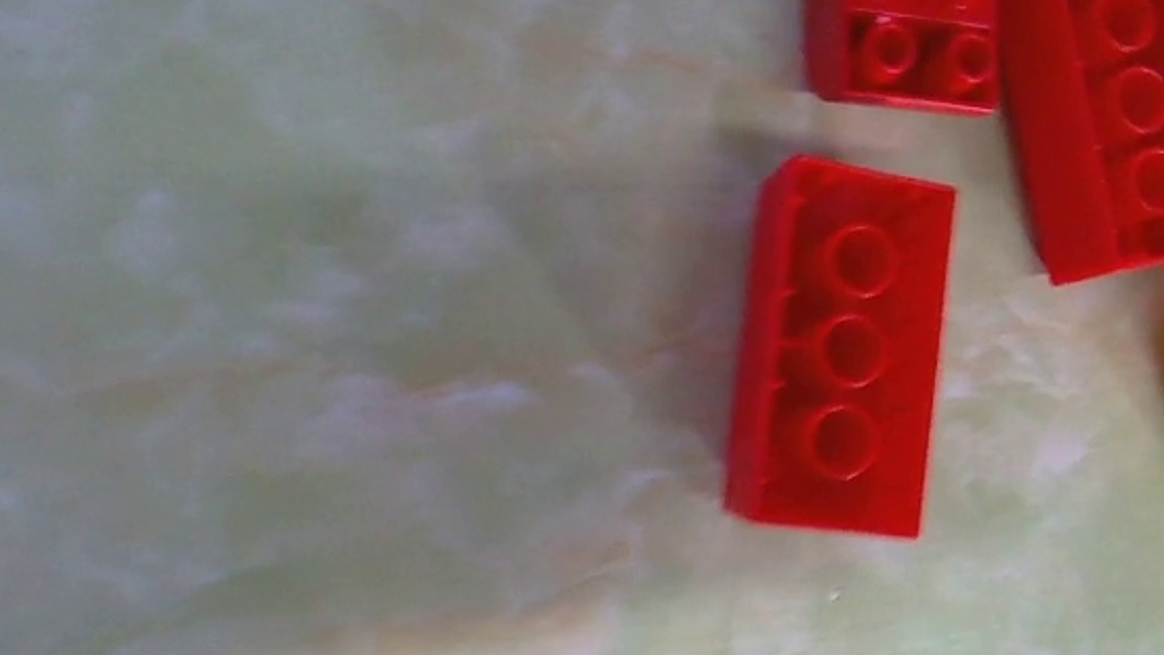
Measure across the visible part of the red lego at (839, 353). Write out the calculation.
Real size ~ 6.3 cm
Edge pixels: (820, 528), (860, 167)
Size in pixels = sqrt((860 - 820)**2 + (528 - 167)**2) = 363 px
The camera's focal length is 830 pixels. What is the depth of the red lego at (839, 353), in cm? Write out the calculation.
Distance from the camera = focal length * real size / size in pixels = 830 * 6.3 / 363 = 14.4 cm
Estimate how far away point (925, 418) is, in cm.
14.7
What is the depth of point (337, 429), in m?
0.147
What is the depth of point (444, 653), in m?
0.149
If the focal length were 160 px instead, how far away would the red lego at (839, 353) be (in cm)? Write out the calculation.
Distance from the camera = focal length * real size / size in pixels = 160 * 6.3 / 363 = 2.8 cm
